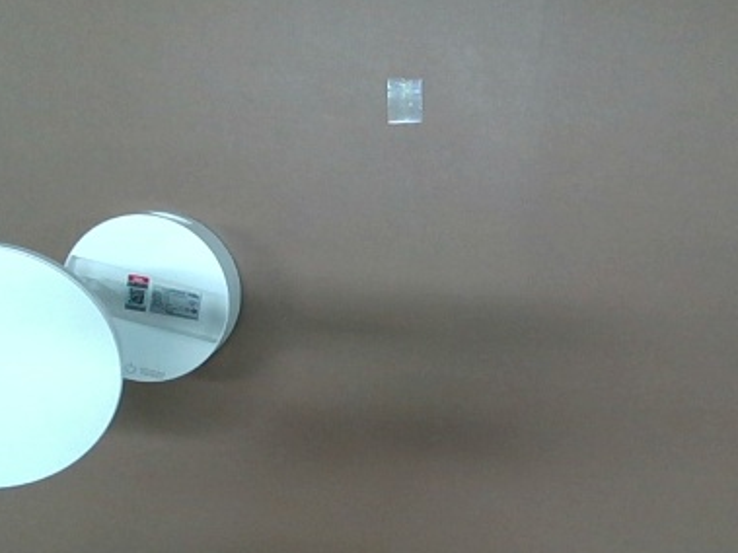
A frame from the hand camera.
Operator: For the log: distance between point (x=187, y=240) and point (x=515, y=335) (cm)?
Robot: 24.1 centimeters
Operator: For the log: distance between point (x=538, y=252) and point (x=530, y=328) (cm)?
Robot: 5.6 centimeters
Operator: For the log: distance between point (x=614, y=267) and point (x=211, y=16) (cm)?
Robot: 33.0 centimeters
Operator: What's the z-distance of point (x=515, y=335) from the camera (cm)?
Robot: 54.8 centimeters
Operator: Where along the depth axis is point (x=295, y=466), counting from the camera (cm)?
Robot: 57.1 centimeters
